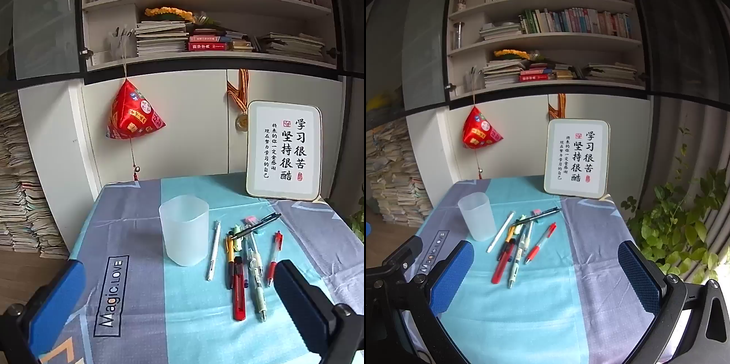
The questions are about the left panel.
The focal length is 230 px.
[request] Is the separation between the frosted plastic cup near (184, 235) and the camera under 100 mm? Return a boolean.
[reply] false
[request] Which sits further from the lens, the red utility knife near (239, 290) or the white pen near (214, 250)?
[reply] the white pen
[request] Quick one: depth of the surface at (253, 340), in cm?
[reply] 22 cm
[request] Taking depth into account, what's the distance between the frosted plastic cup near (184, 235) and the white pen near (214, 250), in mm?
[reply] 83 mm
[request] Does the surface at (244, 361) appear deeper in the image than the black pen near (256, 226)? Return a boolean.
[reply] false
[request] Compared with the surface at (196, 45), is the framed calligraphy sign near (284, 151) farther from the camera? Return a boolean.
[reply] false
